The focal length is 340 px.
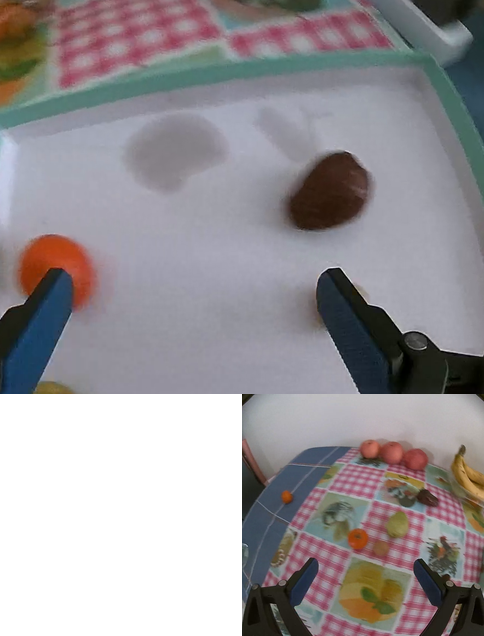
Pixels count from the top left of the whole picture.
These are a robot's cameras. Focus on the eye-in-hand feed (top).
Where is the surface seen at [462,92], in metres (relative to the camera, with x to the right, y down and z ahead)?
(0.180, -0.079, 0.220)

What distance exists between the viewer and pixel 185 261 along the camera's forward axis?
16.6 centimetres

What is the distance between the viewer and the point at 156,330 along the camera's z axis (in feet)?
0.50

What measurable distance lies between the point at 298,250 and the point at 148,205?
83mm

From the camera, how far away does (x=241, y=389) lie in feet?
0.47

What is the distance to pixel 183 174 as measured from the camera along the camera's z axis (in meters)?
0.18

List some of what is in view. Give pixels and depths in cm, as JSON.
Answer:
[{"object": "dark brown fruit", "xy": [329, 198], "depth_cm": 15.2}, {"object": "white tray", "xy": [458, 113], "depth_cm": 17.7}, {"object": "white power strip", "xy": [408, 6], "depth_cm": 21.8}]

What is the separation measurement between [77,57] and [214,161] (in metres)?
0.14

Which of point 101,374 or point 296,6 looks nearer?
point 101,374

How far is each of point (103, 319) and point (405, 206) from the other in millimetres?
176

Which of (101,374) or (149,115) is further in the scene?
(149,115)

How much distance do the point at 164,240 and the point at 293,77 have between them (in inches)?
4.77

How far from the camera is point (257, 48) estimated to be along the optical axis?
214 millimetres

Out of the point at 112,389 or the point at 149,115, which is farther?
the point at 149,115

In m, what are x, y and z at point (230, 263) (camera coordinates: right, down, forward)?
(-0.005, 0.033, 0.167)

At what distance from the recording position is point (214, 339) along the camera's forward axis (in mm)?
153

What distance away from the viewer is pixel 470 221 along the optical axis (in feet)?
0.58

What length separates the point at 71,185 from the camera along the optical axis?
0.18m
